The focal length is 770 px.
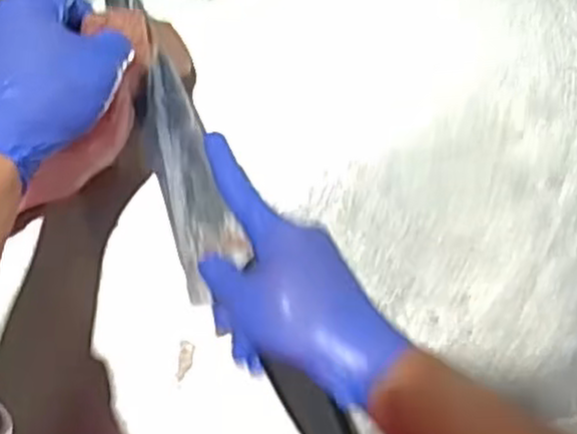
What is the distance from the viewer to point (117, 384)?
54.3 centimetres

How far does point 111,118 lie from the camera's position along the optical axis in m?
0.492

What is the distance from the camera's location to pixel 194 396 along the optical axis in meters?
0.539

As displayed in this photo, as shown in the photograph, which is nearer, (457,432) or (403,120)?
(457,432)

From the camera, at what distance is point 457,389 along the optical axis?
0.391 m

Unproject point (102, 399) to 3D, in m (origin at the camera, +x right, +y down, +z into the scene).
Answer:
(-0.131, 0.128, 0.542)

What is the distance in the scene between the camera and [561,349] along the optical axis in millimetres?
540

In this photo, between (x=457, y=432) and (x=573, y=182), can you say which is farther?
(x=573, y=182)

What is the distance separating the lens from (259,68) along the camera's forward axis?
556 mm

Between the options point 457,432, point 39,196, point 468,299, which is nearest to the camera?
point 457,432

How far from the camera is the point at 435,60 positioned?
0.556 m

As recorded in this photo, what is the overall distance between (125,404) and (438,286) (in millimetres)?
236

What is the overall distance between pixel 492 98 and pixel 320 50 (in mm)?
129

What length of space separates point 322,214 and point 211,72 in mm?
130

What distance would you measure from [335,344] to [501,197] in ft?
0.683

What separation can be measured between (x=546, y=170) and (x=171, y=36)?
0.923 feet

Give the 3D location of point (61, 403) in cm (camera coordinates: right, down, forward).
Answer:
(-15.8, 13.0, 53.6)

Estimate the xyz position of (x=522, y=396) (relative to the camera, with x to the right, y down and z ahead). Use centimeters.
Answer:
(16.2, 12.4, 53.8)

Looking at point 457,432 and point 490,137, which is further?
point 490,137

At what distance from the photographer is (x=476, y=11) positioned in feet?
1.814

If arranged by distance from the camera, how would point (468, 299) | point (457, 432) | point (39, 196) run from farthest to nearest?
point (468, 299), point (39, 196), point (457, 432)

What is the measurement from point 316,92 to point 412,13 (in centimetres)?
9.0

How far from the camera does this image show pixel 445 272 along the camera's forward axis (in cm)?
55.2
